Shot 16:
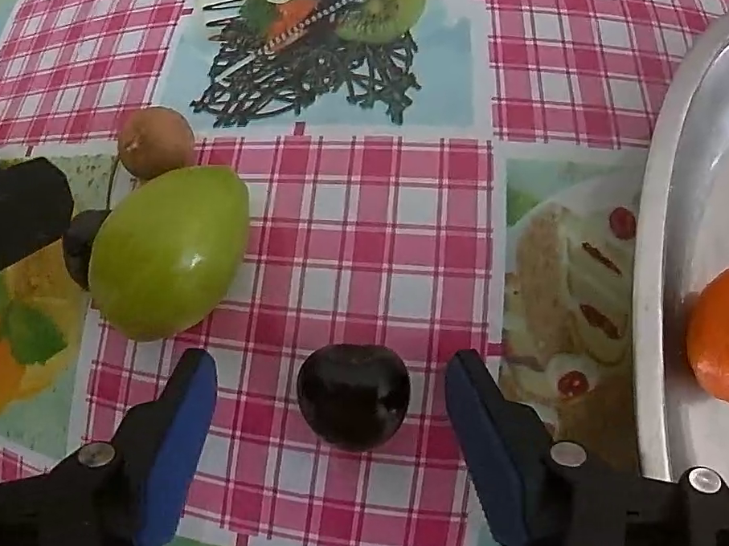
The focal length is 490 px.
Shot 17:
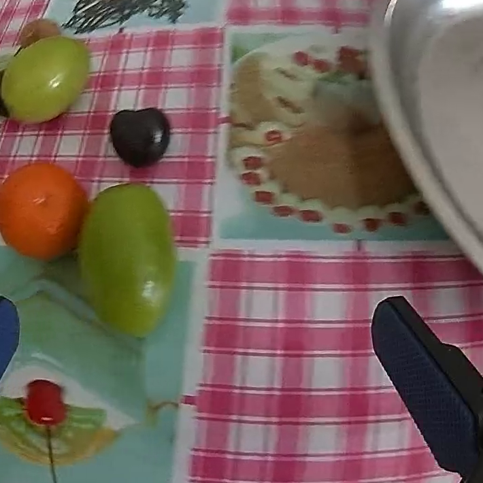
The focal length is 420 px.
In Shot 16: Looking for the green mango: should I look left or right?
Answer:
left
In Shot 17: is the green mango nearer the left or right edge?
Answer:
left
